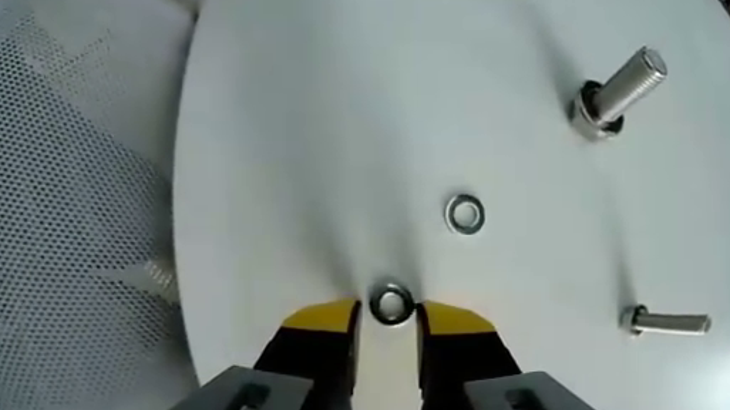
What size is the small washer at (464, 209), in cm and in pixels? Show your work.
Physical size: about 1.8 cm
Edges: (464, 194), (464, 234)
Size in the image = 234 - 194 = 40 px
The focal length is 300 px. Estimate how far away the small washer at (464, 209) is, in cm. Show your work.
Distance from the camera = focal length * physical size / size in the image = 300 * 1.8 / 40 = 13.5 cm
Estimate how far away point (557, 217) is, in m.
0.133
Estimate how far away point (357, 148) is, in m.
0.145
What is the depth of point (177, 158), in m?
0.145
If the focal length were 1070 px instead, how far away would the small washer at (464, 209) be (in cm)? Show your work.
Distance from the camera = focal length * physical size / size in the image = 1070 * 1.8 / 40 = 48.1 cm
